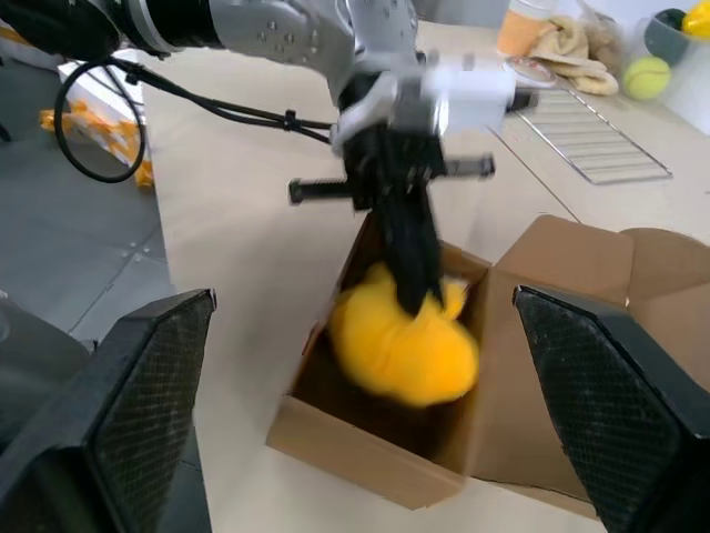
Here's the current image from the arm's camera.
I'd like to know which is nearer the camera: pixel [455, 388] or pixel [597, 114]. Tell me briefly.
Pixel [455, 388] is in front.
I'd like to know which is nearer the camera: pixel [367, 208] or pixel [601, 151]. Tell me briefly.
Pixel [367, 208] is in front.
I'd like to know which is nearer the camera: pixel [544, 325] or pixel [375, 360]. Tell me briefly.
Pixel [544, 325] is in front.
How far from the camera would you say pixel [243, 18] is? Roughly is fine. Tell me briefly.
Depth: 26 centimetres.
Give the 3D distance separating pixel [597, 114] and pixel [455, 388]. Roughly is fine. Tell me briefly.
My estimate is 63 centimetres.
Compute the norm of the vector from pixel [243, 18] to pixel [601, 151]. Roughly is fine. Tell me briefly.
My estimate is 52 centimetres.
